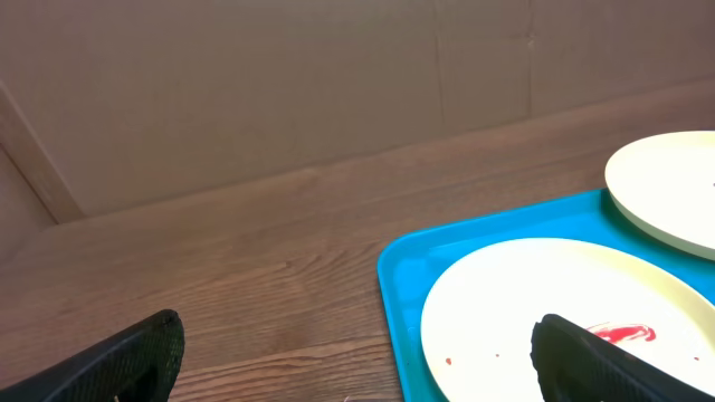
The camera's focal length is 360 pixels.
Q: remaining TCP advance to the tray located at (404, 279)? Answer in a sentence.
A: Along the tool axis, the tray located at (404, 279) sits beyond the tool tip by 19.8 cm.
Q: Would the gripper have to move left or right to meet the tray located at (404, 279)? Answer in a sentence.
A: Compared with the jaws, the tray located at (404, 279) is off to the right.
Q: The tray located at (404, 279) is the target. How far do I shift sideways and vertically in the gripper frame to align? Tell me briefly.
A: Move 4.1 cm to the right and 13.9 cm down.
